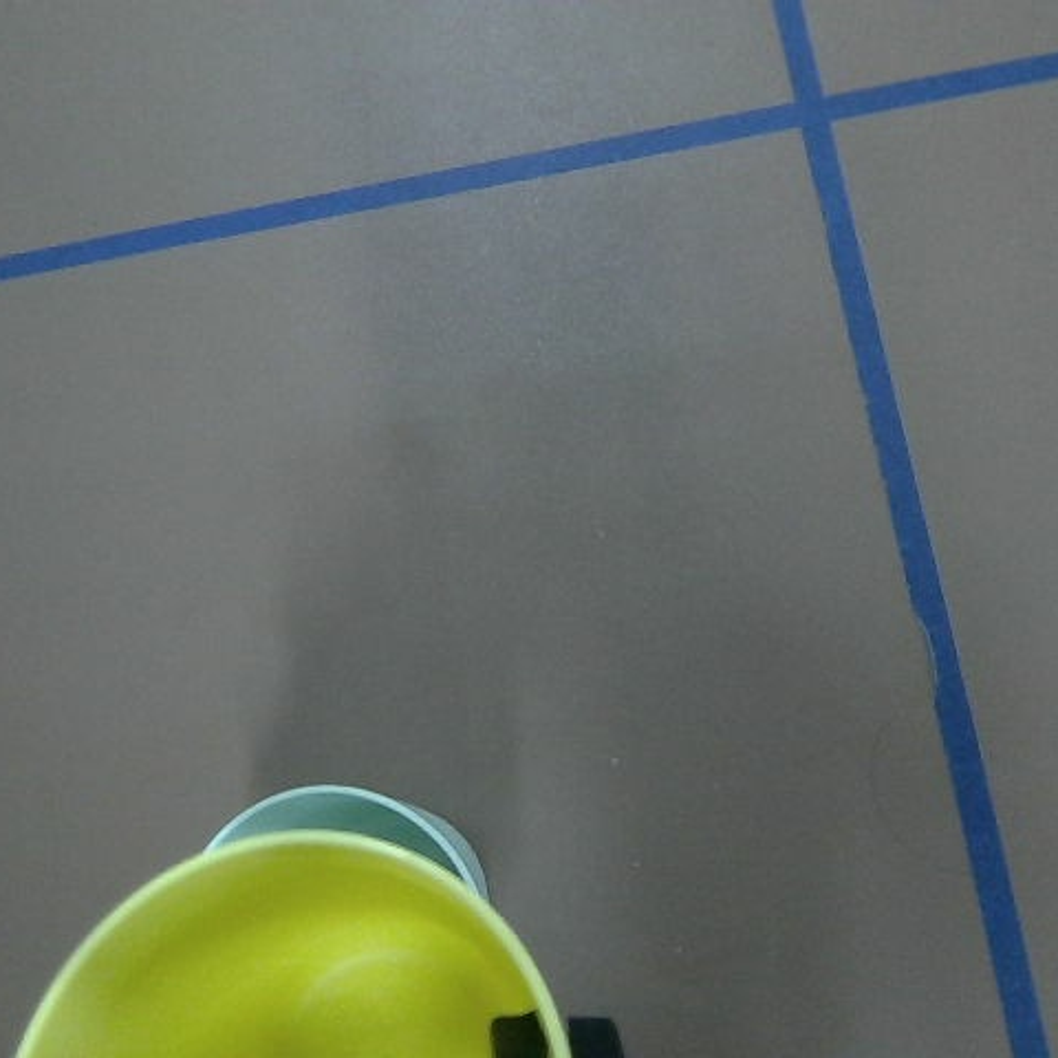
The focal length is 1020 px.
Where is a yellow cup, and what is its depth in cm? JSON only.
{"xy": [298, 942], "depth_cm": 21.0}
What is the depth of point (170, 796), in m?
0.341
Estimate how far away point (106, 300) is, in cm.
38.4
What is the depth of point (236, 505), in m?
0.359
